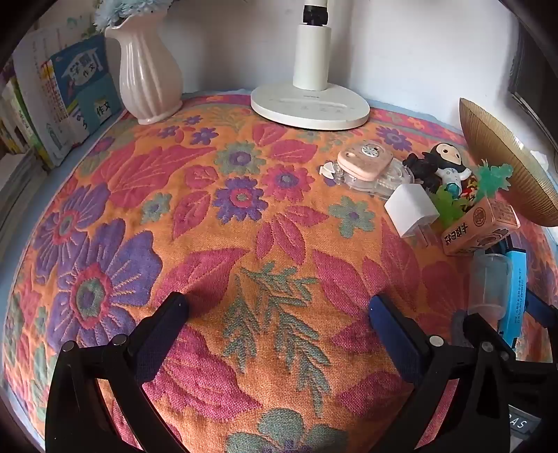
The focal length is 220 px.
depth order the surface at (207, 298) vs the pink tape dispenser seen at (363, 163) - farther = the pink tape dispenser seen at (363, 163)
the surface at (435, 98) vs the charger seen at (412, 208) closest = the charger seen at (412, 208)
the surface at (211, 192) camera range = 6 inches
